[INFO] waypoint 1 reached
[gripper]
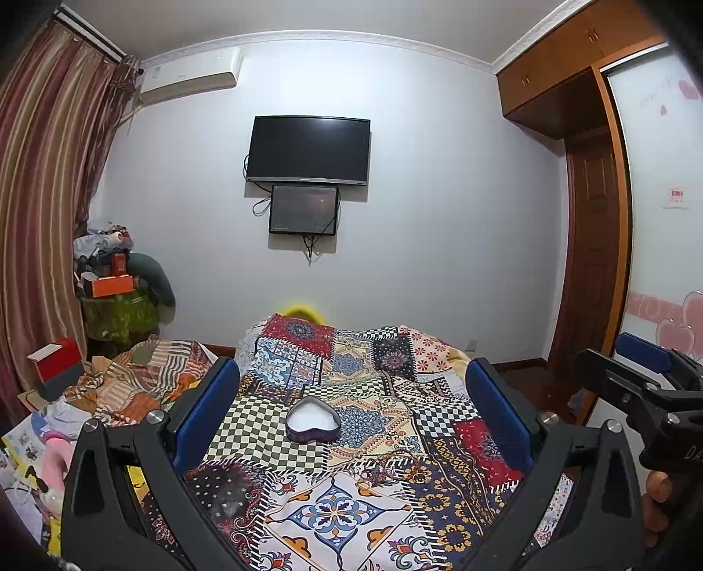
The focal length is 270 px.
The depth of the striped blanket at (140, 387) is 0.71 m.
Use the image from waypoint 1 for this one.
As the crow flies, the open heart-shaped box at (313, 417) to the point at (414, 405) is 0.24 m.
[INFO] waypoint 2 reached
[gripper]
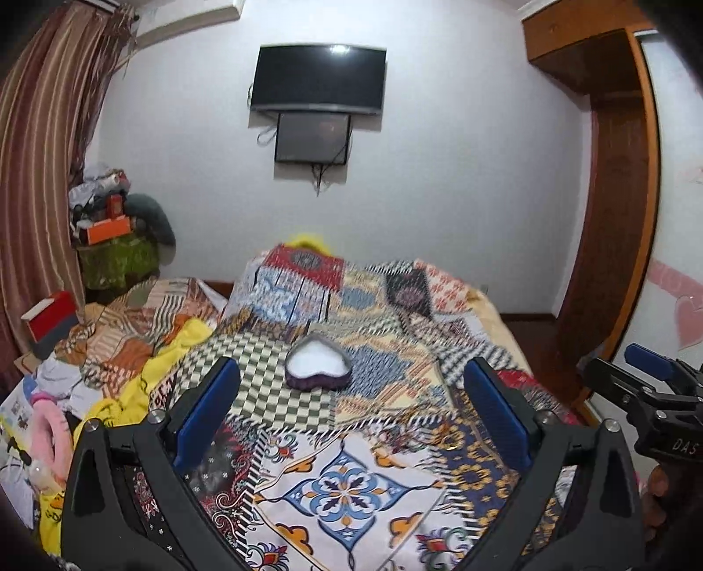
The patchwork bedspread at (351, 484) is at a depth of 0.20 m.
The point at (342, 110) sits 1.23 m from the camera.
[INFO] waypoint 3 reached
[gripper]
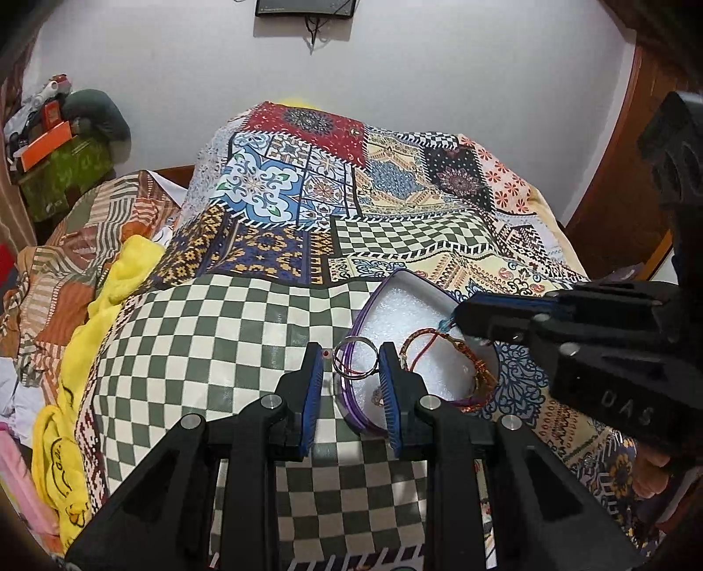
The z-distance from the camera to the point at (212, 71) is 0.79 m.
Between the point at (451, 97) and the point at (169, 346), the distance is 1.45 m.
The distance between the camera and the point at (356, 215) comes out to 0.36 m.
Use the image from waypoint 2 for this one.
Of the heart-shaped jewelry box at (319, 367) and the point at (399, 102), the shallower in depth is the heart-shaped jewelry box at (319, 367).
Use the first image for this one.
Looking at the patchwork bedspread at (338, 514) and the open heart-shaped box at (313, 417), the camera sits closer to the patchwork bedspread.
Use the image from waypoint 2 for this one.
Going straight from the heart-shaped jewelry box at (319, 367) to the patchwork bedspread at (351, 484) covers 0.20 m.
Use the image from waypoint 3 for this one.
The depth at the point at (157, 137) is 0.95 m.
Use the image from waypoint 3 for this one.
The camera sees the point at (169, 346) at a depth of 0.13 m.
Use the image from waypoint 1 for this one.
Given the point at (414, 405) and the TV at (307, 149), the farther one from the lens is the TV at (307, 149).
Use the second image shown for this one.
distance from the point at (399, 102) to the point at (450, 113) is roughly 0.32 m
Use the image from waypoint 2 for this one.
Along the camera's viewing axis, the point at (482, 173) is 1.46 m out.
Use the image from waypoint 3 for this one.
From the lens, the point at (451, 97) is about 1.03 m away.
